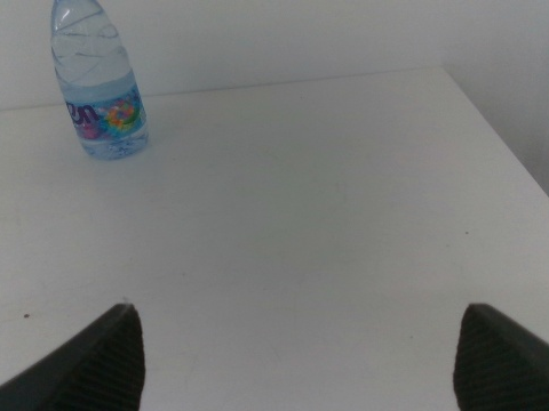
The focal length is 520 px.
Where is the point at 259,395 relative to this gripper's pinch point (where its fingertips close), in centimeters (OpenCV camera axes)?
(-1.3, 6.6, 15.0)

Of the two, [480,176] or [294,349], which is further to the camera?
[480,176]

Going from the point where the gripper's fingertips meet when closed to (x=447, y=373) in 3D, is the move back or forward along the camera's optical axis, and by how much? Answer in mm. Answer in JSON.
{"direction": "forward", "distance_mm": 153}

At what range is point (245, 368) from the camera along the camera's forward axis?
0.284m

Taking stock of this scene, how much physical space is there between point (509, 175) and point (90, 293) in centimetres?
33.2

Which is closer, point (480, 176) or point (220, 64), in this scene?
point (480, 176)

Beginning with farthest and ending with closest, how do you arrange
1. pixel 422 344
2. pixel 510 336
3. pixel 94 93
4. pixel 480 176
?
pixel 94 93 → pixel 480 176 → pixel 422 344 → pixel 510 336

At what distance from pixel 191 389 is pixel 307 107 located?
1.176 ft

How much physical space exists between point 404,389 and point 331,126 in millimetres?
306

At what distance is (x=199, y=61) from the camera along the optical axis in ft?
1.950

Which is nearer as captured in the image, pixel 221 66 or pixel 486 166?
pixel 486 166

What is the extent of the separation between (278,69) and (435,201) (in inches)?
11.22

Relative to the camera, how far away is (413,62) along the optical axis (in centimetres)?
61.2

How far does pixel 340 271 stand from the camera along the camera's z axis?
0.343m

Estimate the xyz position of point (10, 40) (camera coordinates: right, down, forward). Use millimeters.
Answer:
(-291, -183, 569)

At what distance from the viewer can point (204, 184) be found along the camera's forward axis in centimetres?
44.5

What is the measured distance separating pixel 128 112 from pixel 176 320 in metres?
0.235

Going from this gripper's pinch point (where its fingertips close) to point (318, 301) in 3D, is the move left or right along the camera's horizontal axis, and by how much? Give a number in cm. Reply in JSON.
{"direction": "right", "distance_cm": 2.2}

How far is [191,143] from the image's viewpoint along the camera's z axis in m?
0.511

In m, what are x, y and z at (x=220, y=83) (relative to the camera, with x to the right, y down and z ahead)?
(-0.064, -0.144, 0.612)

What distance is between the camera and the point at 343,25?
581mm

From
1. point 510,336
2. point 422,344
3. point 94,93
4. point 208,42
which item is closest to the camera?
point 510,336

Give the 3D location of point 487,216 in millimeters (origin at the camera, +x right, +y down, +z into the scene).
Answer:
(155, 8, 380)

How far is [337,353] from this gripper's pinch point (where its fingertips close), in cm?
17.8

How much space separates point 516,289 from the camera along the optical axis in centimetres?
31.8

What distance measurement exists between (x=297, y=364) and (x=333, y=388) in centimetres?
2.4

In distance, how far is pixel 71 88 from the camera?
454 millimetres
